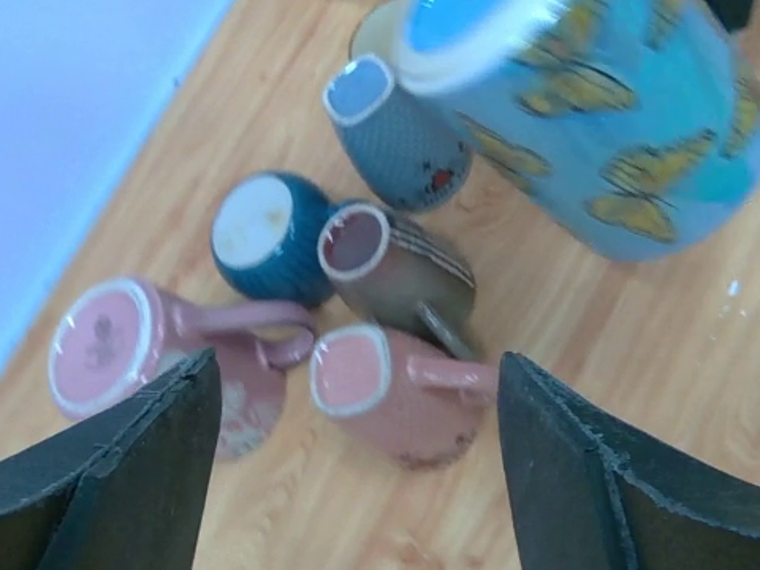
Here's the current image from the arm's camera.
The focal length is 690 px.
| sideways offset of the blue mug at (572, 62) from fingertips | right: 0.060 metres |
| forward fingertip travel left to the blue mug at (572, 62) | 0.091 metres |
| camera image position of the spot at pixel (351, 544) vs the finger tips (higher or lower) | lower |
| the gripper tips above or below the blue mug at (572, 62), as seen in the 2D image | below |
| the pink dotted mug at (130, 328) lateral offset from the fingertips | left: 0.123 metres |
